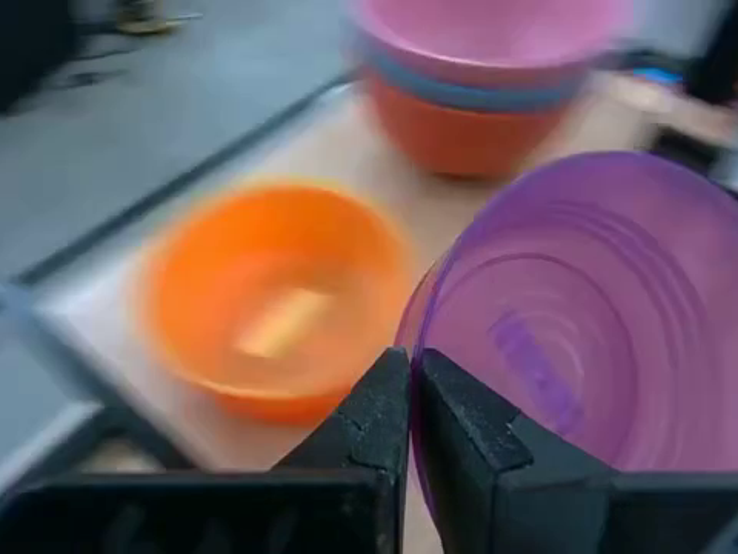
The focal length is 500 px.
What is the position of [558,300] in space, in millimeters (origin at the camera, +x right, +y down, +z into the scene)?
(59, 7, 155)

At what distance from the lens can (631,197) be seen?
0.148 metres

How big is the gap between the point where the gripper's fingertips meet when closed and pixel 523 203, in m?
0.063

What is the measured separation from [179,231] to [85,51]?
2.635m

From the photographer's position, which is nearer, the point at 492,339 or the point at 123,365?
the point at 492,339

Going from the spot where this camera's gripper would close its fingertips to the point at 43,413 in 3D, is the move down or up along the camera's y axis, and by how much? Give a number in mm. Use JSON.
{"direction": "down", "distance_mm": 346}

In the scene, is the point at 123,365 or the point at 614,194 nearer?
the point at 614,194

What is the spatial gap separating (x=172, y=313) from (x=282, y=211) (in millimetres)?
74

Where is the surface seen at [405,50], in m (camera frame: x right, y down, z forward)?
(0.017, -0.109, 0.241)

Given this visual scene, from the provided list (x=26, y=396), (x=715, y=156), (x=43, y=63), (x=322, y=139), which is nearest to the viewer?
(x=322, y=139)

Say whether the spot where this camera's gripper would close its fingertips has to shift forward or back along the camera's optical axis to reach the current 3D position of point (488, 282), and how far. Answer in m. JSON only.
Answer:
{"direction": "forward", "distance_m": 0.037}

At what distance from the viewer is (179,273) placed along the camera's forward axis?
0.763 ft

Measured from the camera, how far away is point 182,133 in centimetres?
201.7

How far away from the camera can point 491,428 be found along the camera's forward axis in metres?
0.069

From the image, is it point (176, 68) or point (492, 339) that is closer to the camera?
point (492, 339)

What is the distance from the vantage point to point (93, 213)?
68.82 inches

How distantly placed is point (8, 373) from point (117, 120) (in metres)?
1.138

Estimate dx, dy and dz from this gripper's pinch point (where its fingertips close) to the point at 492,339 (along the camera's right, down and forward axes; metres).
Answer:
(0.027, -0.002, 0.038)

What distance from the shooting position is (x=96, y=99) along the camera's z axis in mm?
2148

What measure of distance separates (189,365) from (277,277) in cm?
7.2

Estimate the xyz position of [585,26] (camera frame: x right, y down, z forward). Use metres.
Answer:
(0.126, -0.145, 0.289)

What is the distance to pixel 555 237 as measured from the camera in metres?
0.152

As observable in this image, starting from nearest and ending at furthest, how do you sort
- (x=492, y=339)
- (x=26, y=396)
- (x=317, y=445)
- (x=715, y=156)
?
(x=317, y=445), (x=492, y=339), (x=715, y=156), (x=26, y=396)

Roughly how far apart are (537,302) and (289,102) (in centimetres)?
217.7

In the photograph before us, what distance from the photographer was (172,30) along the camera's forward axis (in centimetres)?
250.4

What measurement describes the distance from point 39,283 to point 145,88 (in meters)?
1.068

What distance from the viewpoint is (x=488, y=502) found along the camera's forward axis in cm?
6.0
